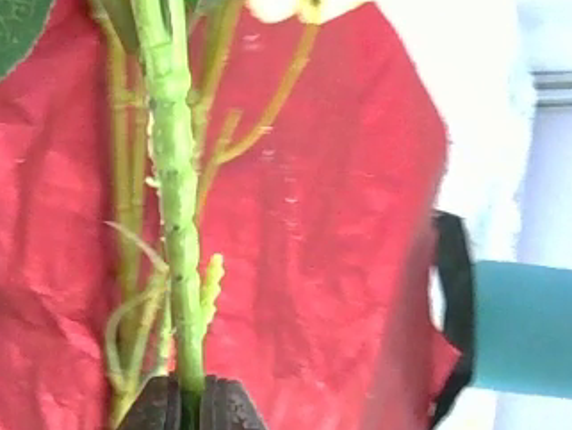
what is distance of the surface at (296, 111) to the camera Roughly 307mm
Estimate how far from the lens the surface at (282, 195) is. Roughly 297mm
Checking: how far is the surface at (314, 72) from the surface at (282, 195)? Roughly 58mm
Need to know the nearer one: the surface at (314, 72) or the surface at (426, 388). The surface at (314, 72)
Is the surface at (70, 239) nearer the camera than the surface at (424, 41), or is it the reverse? The surface at (70, 239)
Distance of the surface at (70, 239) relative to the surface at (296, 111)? Roughly 136mm
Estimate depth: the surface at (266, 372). Roughly 286mm
